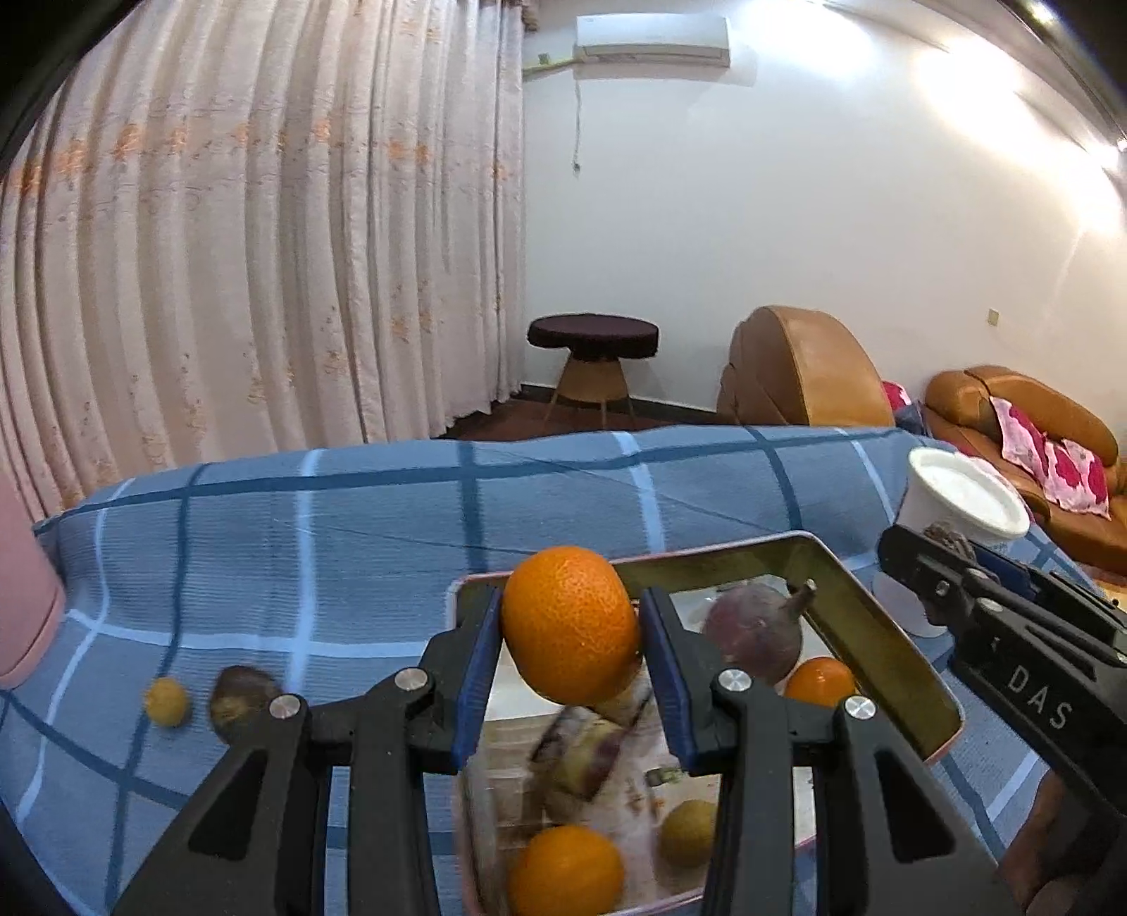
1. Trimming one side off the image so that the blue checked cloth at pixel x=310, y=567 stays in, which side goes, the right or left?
right
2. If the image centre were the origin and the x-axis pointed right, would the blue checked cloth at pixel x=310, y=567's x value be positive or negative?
negative
